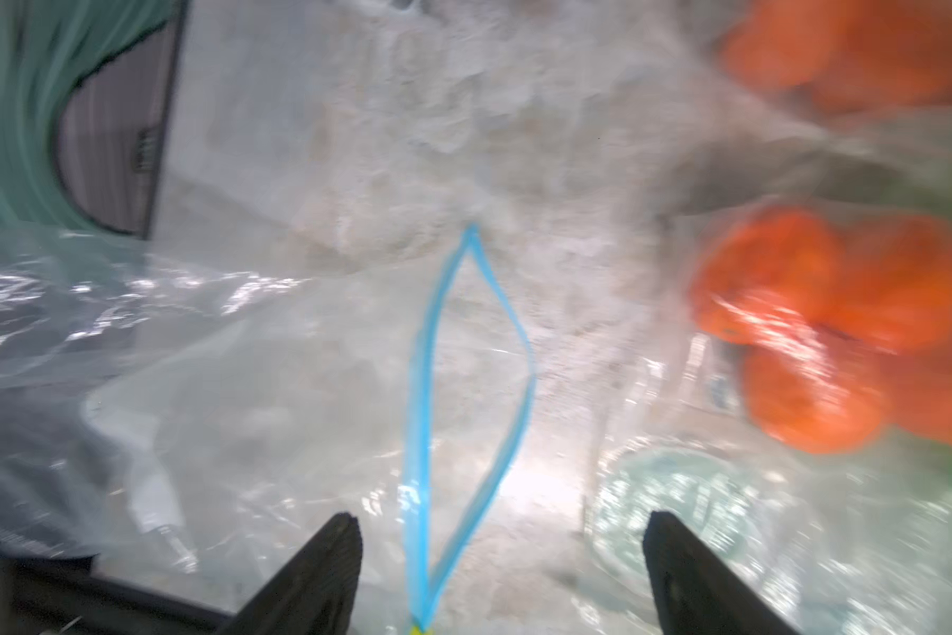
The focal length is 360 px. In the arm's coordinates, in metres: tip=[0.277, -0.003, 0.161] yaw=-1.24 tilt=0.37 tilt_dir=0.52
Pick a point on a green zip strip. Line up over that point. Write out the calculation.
Green zip strip: at (93, 34)
Going straight down, the gripper lands at: (518, 373)
Gap right in the image ~ -0.290 m
Gap up in the image ~ 0.222 m
Image right, in the arm's axes = (cos(yaw), sin(yaw)) = (cos(-1.24), sin(-1.24)) = (0.325, -0.946)
Image up, in the arm's axes = (-sin(yaw), cos(yaw)) = (0.946, 0.325)
Move = gap right * image right + gap up * image up = -0.290 * (0.325, -0.946) + 0.222 * (0.946, 0.325) = (0.116, 0.346) m
Goal = tip + move = (0.277, -0.003) + (0.116, 0.346) = (0.393, 0.343) m
Distance to move = sqrt(0.116**2 + 0.346**2) = 0.365 m
Already lined up (within 0.02 m)? 0.365 >= 0.02, so no
